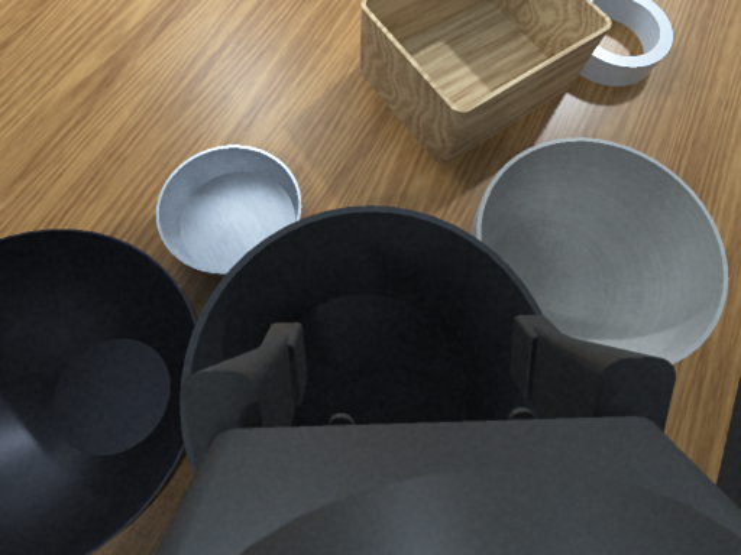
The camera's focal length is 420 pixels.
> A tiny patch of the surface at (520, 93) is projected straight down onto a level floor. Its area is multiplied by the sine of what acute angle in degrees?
0
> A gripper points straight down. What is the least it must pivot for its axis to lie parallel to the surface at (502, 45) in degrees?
90
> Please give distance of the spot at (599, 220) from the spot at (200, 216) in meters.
0.322
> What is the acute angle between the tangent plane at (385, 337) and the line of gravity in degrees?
90
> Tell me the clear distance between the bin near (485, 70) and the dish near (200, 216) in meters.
0.118
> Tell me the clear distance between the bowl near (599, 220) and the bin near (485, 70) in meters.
0.053
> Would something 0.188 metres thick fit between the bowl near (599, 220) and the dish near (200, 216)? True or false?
False
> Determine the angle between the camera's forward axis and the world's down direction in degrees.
18
